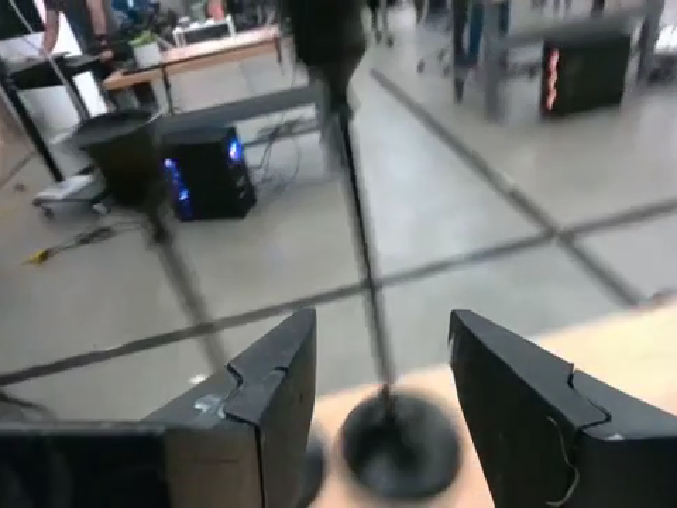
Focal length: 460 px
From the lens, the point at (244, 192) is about 275.7 centimetres away.
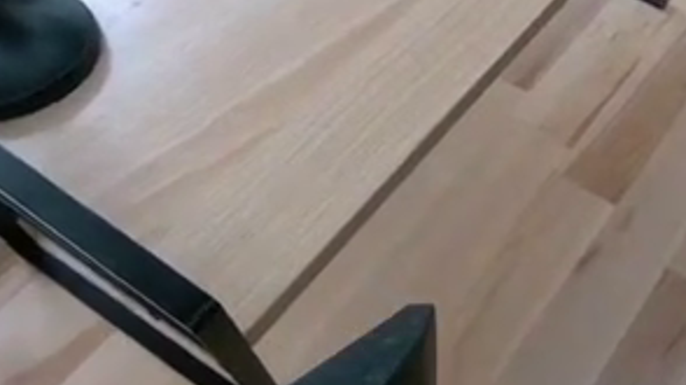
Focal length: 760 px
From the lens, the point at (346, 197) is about 28.5 centimetres away.
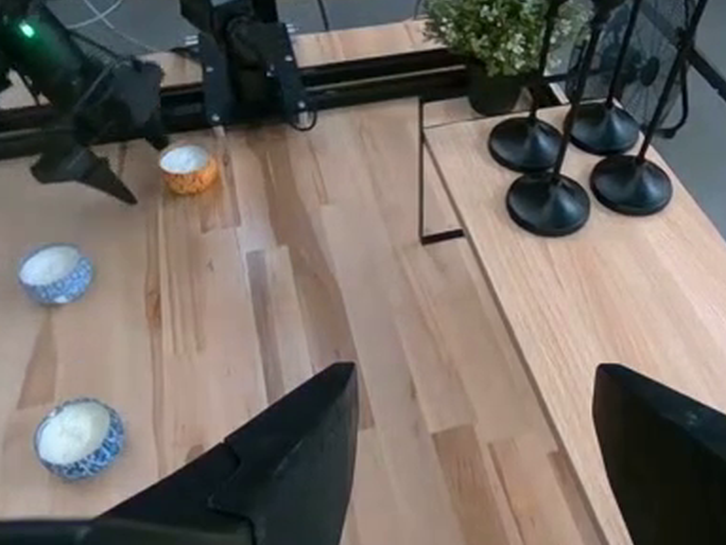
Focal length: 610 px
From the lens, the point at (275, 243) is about 68.2 centimetres away.
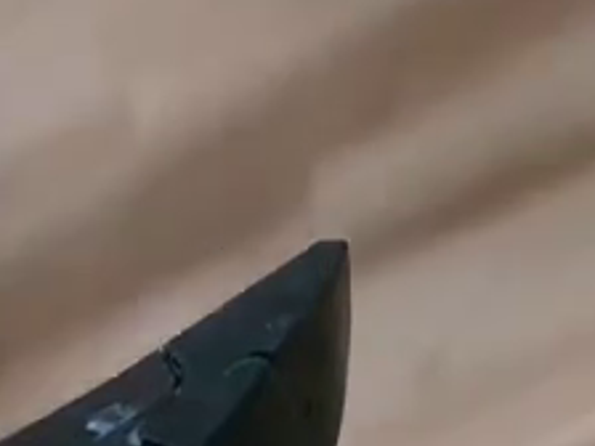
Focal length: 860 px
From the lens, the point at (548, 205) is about 30.2 centimetres away.
